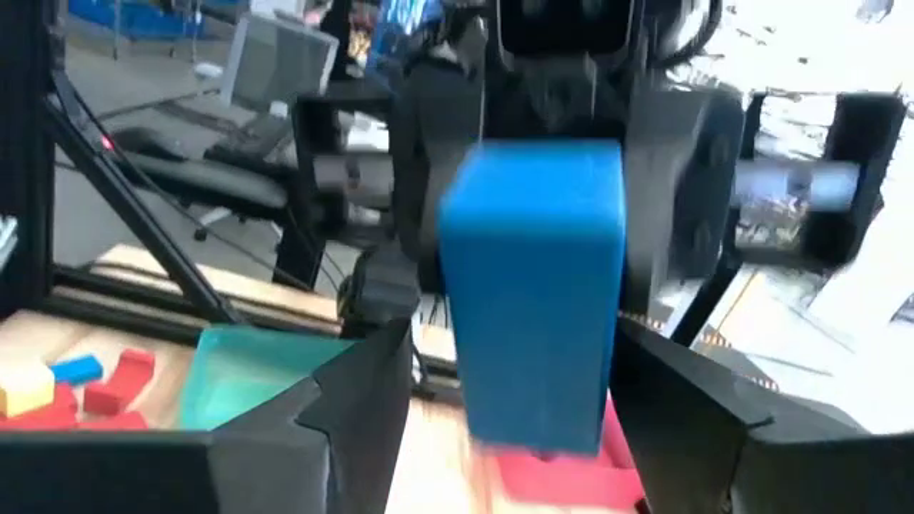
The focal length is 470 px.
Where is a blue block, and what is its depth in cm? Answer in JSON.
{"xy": [531, 209], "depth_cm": 7.4}
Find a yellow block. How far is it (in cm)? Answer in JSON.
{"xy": [26, 377], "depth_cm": 37.7}
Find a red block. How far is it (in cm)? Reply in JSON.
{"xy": [109, 397], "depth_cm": 41.6}
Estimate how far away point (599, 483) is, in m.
0.515
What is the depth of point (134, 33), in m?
4.286
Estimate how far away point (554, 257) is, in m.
0.073
